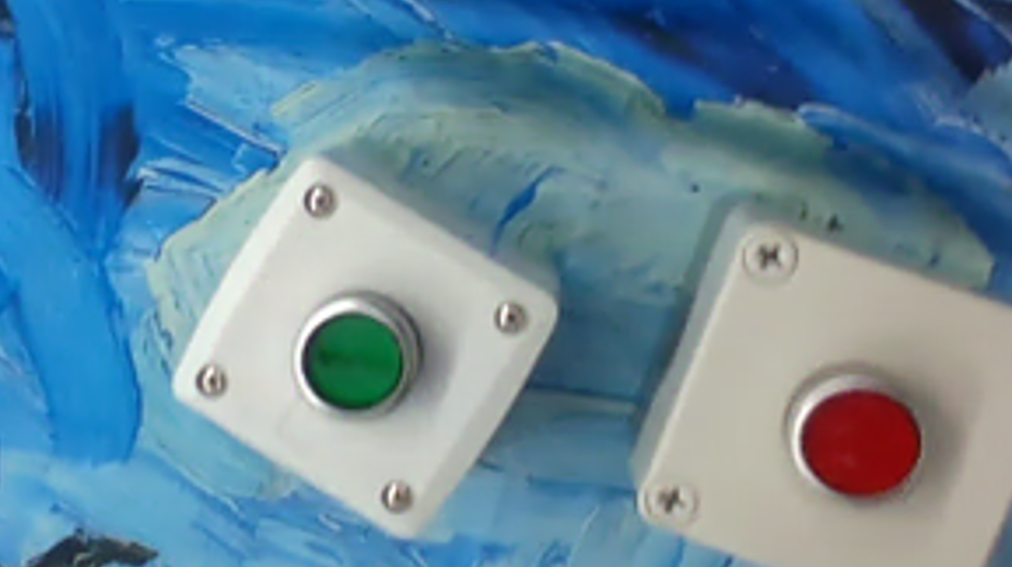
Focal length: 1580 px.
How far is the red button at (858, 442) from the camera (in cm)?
30.5
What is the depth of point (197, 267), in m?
0.439
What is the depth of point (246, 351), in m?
0.367
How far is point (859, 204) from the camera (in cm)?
40.9
